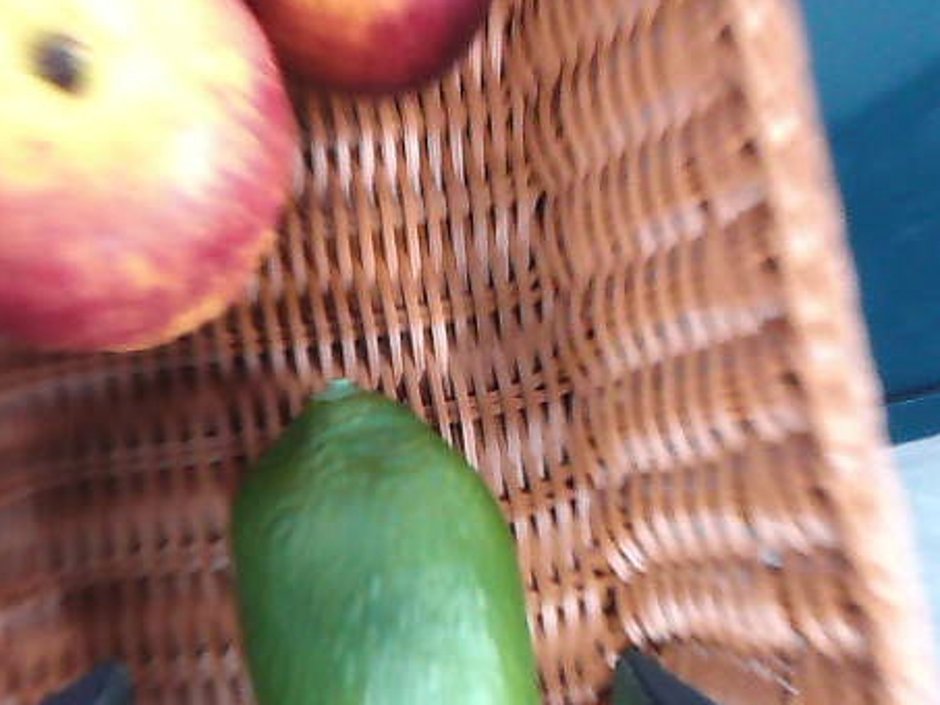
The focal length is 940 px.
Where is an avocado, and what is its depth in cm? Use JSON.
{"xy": [386, 633], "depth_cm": 15.2}
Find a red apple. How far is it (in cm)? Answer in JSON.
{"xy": [59, 146], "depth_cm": 13.8}
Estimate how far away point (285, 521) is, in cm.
15.9
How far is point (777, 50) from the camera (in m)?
0.170
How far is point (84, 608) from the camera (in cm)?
20.1
